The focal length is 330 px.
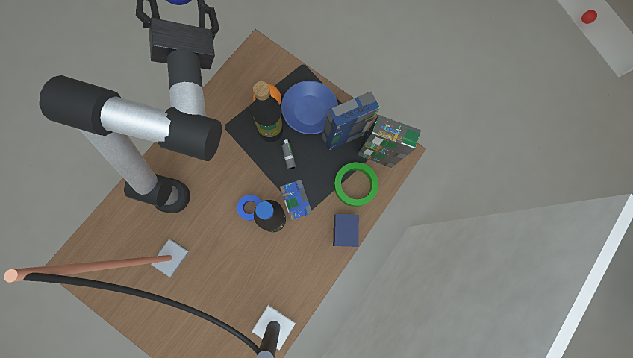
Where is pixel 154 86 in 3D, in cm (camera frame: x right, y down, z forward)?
(-84.4, -47.9, 174.0)

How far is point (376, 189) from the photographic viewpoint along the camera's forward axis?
0.800 meters

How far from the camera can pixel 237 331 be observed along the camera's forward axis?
56.7 cm

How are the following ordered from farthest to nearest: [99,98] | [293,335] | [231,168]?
[231,168], [293,335], [99,98]

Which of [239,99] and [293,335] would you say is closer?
[293,335]

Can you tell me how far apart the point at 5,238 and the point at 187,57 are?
5.637ft

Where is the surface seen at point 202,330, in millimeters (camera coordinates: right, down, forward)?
(-253, 336, 744)

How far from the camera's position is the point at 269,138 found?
80.1 centimetres

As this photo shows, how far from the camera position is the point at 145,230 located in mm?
777

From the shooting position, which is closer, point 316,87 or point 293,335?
point 293,335

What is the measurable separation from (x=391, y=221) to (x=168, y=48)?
1.397 m

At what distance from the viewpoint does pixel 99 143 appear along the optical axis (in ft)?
1.533

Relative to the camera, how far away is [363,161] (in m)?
0.836

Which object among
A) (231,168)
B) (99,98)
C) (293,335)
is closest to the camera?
(99,98)

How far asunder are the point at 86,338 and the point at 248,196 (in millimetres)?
1311

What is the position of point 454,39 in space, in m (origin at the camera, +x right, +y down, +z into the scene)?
(0.785, -0.789, 1.898)

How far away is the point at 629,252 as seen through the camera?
67.83 inches

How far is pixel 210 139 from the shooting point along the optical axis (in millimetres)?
454

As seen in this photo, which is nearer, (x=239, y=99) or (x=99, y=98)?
(x=99, y=98)

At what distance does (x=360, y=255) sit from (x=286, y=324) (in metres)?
0.942

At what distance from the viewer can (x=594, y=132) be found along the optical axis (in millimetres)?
1840

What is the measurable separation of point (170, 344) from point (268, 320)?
0.219m

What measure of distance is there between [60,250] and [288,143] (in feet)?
1.877
